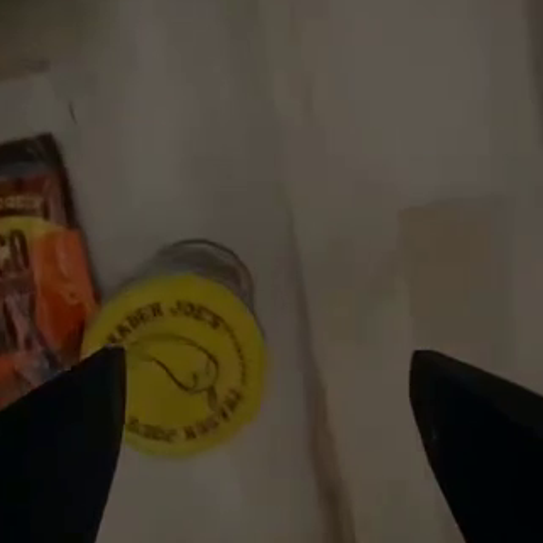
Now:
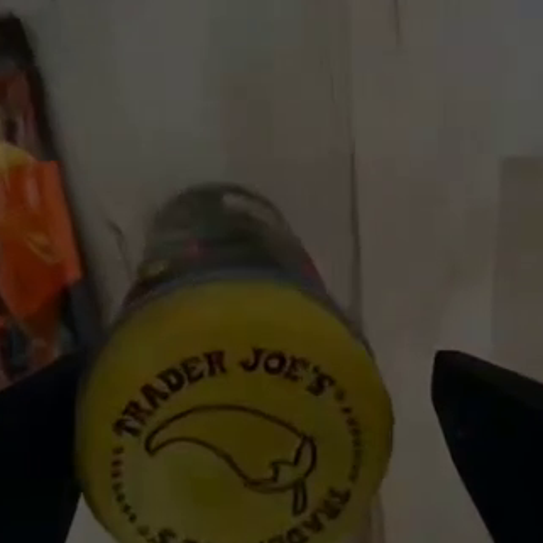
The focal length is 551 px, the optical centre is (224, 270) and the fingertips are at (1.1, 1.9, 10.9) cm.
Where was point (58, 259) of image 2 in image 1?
[79, 301]
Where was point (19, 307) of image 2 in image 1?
[51, 337]
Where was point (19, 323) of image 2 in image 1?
[51, 351]
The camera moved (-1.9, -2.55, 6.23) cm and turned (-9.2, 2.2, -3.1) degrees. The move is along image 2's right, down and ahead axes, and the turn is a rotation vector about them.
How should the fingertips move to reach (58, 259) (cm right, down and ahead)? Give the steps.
Match in image 1: (79, 301)
Lens distortion: small
Without the rotation = (79, 301) rotated by (9.2, -2.2, 3.1) degrees = (56, 204)
Parallax in y = 204 - 259 = -55 px
Pixels from centre = 204 - 270 = -66 px
Depth = (focal length × move down - pixels from centre × move ahead) / parallax = (551 × (-2.55) - (-66) × 6.23) / (-55) = (-1405.05 - (-411.18)) / (-55) = -993.87 / (-55) = 18.1 cm
Right of the camera = (x - centre x) × depth / focal length = (58 - 224) × 18.1 / 551 = -5.5 cm
Down from the camera = (y - centre y) × depth / focal length = (259 - 270) × 18.1 / 551 = -0.4 cm
From the fingertips = (right, down, depth) - fingertips = (-5.5, -0.4, 18.1) - (1.1, 1.9, 10.9) = (-6.6, -2.3, 7.2) cm
Between the fingers? no
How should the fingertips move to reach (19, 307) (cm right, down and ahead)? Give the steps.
Match in image 1: (51, 337)
Lens distortion: small
Without the rotation = (51, 337) rotated by (9.2, -2.2, 3.1) degrees = (27, 238)
Parallax in y = 238 - 307 = -69 px
Pixels from centre = 238 - 270 = -32 px
Depth = (focal length × move down - pixels from centre × move ahead) / parallax = (551 × (-2.55) - (-32) × 6.23) / (-69) = (-1405.05 - (-199.36)) / (-69) = -1205.69 / (-69) = 17.5 cm
Right of the camera = (x - centre x) × depth / focal length = (19 - 224) × 17.5 / 551 = -6.5 cm
Down from the camera = (y - centre y) × depth / focal length = (307 - 270) × 17.5 / 551 = 1.2 cm
From the fingertips = (right, down, depth) - fingertips = (-6.5, 1.2, 17.5) - (1.1, 1.9, 10.9) = (-7.6, -0.7, 6.6) cm
Between the fingers? no
